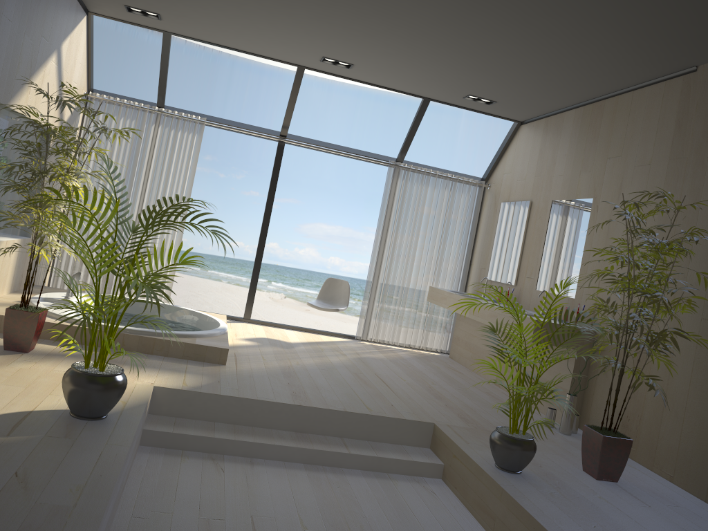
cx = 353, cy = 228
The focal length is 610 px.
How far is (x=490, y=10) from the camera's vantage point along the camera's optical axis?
4013mm

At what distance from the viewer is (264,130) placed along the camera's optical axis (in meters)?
6.81

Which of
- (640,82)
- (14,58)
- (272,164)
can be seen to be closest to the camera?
(14,58)

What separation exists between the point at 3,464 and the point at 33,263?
375 cm

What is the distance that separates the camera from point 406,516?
3.18 m

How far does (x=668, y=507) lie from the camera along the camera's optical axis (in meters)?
3.31

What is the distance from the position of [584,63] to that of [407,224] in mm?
2945

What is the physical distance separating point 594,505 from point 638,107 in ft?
10.2

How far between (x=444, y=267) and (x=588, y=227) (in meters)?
2.24

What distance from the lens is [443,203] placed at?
719 centimetres

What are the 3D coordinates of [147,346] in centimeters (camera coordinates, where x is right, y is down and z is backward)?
(-151, 86, -447)

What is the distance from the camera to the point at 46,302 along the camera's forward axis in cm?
503

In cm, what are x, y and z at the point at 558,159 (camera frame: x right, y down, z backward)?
(196, -66, -586)

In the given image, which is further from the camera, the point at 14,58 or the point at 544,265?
the point at 544,265

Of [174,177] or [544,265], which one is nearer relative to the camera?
[544,265]

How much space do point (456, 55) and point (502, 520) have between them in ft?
11.4

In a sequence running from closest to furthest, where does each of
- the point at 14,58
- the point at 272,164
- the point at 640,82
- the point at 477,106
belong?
the point at 14,58, the point at 640,82, the point at 477,106, the point at 272,164

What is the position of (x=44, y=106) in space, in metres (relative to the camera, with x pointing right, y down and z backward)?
(-2.56, -1.01, -5.07)

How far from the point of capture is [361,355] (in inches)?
241

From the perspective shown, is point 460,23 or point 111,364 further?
point 460,23

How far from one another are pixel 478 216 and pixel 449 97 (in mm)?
1677

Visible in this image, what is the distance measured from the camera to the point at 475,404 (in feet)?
16.2

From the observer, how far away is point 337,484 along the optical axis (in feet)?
11.3
